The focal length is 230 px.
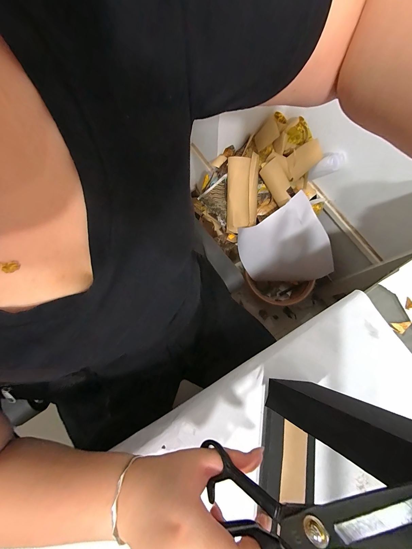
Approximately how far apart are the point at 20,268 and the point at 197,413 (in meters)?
0.301

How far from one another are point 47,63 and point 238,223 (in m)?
0.609

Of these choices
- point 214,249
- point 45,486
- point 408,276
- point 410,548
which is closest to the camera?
point 410,548

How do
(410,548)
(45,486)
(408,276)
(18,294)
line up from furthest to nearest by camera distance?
1. (408,276)
2. (45,486)
3. (18,294)
4. (410,548)

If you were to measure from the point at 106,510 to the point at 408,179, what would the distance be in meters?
0.780

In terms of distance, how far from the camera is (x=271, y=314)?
106.1cm

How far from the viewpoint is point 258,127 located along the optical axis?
2.312ft

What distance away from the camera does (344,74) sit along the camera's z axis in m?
0.194

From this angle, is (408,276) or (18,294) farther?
(408,276)

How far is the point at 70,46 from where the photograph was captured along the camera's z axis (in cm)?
15.8

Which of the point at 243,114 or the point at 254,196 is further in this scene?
the point at 254,196

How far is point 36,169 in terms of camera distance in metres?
0.159

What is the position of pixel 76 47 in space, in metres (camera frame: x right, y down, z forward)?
(-0.090, -0.159, 0.158)

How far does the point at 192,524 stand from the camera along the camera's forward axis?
179 millimetres

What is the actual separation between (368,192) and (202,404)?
0.688 m

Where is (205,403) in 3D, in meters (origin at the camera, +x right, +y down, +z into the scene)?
(-0.001, 0.198, 0.348)

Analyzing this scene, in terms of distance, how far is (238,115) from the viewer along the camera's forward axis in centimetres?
62.2

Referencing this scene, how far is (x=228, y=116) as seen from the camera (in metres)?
0.602

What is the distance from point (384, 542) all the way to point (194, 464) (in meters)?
0.148

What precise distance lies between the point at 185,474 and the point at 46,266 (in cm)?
23.2

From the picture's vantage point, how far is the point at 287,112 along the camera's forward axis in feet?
2.328

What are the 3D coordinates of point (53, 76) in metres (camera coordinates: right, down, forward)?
(-0.115, -0.149, 0.171)

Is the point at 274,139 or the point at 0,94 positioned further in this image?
the point at 274,139
